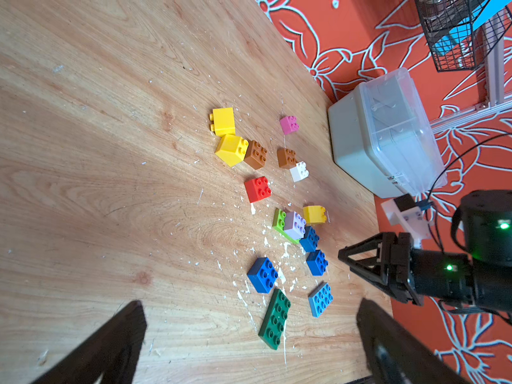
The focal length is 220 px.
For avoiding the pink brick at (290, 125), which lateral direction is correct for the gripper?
Left.

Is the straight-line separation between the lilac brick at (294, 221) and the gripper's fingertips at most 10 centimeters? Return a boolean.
False

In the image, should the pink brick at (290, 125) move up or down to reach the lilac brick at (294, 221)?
Down.

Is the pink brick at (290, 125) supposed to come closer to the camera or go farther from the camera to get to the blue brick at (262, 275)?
Closer.

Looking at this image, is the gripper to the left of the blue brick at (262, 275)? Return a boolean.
True

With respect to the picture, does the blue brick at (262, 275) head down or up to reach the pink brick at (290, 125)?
Up.

